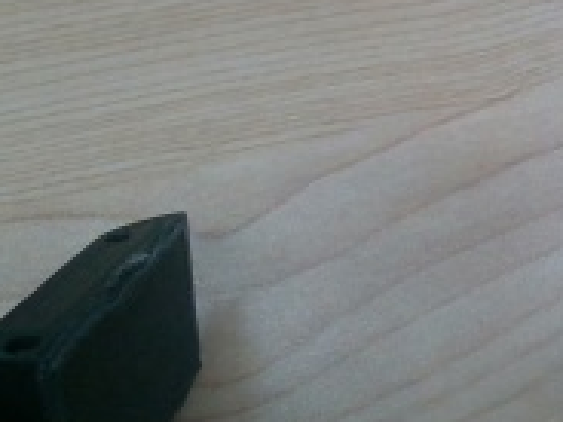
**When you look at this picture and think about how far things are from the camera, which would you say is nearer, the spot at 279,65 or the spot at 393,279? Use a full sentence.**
Weighing the spot at 279,65 against the spot at 393,279 for camera distance, the nearer is the spot at 393,279.

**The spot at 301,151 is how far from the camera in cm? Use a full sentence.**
The range from the camera to the spot at 301,151 is 12.0 cm.

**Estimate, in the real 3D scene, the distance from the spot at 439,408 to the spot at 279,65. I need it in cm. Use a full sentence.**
The spot at 279,65 lies at a distance from the spot at 439,408 of about 7.1 cm.

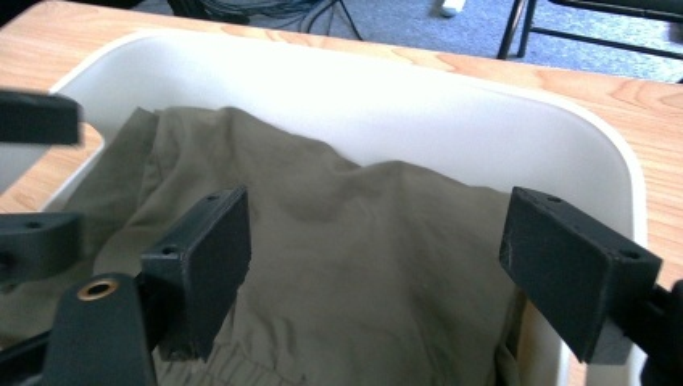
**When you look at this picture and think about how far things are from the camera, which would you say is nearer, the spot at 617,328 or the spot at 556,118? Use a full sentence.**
Weighing the spot at 617,328 against the spot at 556,118 for camera distance, the nearer is the spot at 617,328.

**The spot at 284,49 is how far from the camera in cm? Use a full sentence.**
The range from the camera to the spot at 284,49 is 18.4 cm.

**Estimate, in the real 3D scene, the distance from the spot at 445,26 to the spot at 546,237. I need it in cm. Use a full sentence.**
The spot at 546,237 lies at a distance from the spot at 445,26 of about 141.4 cm.

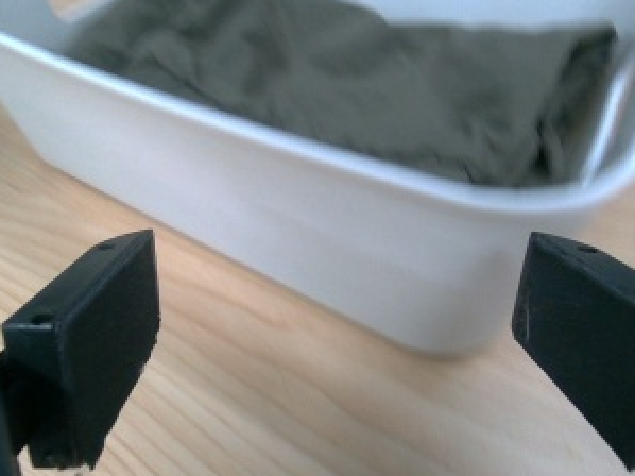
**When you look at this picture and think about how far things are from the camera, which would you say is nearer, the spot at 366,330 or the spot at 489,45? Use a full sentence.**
Weighing the spot at 366,330 against the spot at 489,45 for camera distance, the nearer is the spot at 366,330.

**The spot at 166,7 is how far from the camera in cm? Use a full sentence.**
The range from the camera to the spot at 166,7 is 26.0 cm.

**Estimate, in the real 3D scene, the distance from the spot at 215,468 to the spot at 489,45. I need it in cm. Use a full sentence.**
The spot at 489,45 lies at a distance from the spot at 215,468 of about 21.9 cm.

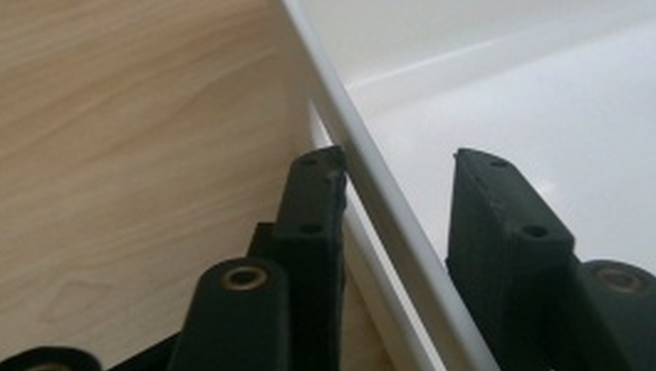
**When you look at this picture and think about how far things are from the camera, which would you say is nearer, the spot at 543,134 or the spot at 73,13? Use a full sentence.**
Weighing the spot at 543,134 against the spot at 73,13 for camera distance, the nearer is the spot at 543,134.

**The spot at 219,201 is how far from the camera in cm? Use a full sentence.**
The range from the camera to the spot at 219,201 is 18.7 cm.

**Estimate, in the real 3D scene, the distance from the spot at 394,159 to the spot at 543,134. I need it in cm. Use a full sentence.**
The spot at 543,134 lies at a distance from the spot at 394,159 of about 5.7 cm.

